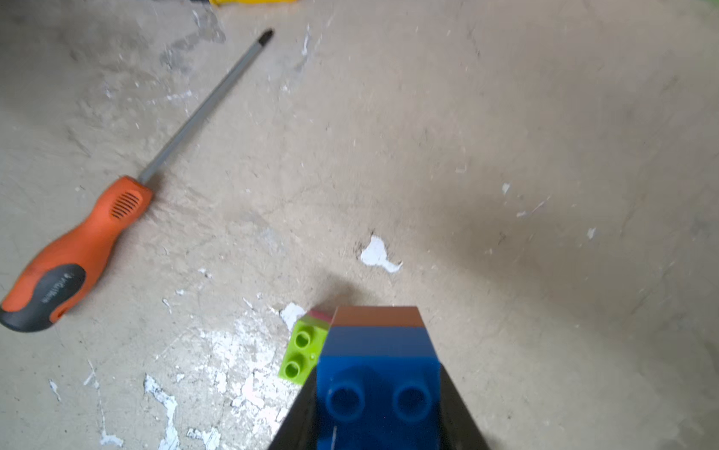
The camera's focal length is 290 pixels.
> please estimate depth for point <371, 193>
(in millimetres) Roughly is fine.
Approximately 221 millimeters
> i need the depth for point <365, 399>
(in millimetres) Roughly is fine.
Approximately 79 millimeters
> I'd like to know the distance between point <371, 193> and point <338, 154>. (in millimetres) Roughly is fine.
Approximately 39 millimeters
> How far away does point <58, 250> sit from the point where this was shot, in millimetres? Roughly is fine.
Approximately 193 millimeters
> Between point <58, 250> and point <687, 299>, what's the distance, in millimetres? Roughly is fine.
Approximately 438 millimeters
